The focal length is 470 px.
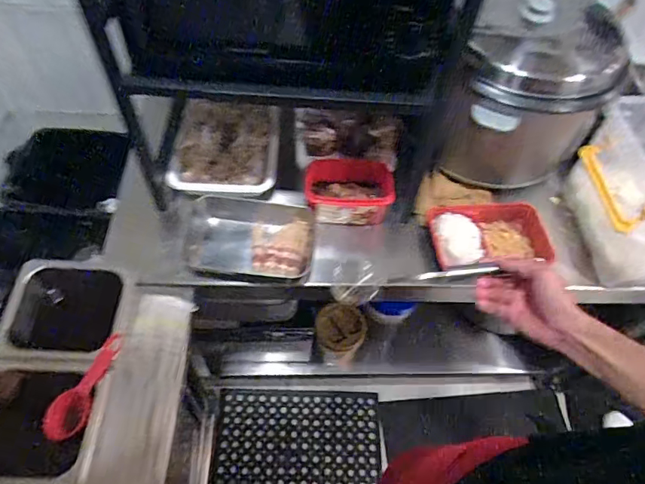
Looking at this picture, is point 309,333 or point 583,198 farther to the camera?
point 309,333

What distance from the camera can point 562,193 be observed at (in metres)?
0.952

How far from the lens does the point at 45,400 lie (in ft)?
2.142

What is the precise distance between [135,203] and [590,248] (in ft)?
2.883

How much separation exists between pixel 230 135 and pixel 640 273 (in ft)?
2.695

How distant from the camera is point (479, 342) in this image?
152.1 centimetres

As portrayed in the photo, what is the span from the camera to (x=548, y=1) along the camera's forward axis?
809 millimetres

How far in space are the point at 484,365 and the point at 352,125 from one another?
3.211 ft

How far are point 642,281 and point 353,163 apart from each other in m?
0.579

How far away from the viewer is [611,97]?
796 millimetres

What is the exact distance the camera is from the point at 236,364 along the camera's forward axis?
1.412 metres

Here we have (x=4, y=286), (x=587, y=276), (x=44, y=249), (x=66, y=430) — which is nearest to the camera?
(x=66, y=430)

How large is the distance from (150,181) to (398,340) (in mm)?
935

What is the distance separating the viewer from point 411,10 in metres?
0.581

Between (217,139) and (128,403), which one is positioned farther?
(217,139)

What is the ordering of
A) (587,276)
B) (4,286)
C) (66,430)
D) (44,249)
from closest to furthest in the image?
(66,430)
(4,286)
(587,276)
(44,249)

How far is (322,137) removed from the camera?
0.976m

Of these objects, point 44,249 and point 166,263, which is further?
point 44,249

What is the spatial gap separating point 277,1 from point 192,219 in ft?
1.672

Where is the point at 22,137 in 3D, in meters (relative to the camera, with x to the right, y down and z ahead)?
(-0.839, -0.292, 1.323)

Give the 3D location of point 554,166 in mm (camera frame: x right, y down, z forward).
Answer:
(464, -152, 946)

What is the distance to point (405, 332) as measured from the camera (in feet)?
4.929

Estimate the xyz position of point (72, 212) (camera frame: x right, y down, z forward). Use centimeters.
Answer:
(-65.6, -7.6, 124.1)
